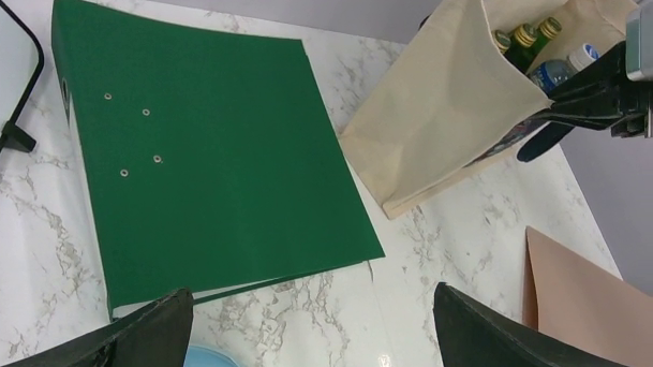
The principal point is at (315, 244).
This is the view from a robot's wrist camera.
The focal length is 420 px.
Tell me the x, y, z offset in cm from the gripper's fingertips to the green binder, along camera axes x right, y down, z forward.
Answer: (-9.8, -9.6, 27.1)
